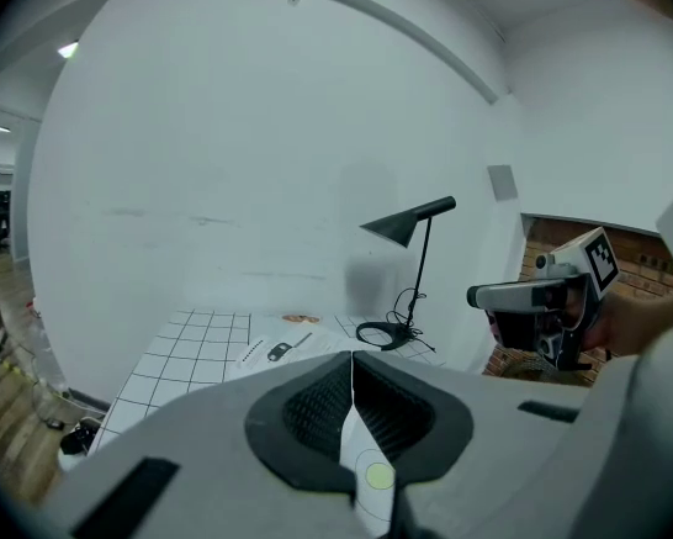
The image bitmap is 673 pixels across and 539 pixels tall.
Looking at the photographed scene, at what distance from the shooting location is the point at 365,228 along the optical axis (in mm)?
488

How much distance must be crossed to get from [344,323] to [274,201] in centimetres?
48.4

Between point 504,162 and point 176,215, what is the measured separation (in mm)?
1767

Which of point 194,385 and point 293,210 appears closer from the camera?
point 194,385

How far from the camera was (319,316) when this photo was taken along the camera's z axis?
68.7 centimetres

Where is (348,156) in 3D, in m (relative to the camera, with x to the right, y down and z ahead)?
(0.038, -0.399, 0.587)

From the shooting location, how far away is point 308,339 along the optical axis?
0.517m

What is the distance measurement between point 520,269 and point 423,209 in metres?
1.060

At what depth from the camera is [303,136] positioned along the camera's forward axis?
0.525m

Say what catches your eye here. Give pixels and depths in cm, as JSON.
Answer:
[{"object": "book", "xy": [276, 347], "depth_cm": 38.8}]

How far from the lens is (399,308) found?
2.706 ft

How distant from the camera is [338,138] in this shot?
1.834 feet

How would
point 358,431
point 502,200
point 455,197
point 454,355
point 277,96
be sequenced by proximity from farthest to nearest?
point 454,355, point 502,200, point 455,197, point 277,96, point 358,431

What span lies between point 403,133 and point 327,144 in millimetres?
338

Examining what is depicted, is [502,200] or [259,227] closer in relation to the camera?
[259,227]

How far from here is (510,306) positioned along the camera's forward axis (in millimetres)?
135

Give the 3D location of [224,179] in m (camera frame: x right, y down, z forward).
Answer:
(-0.347, -0.273, 0.493)

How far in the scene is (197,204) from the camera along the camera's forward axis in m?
0.486
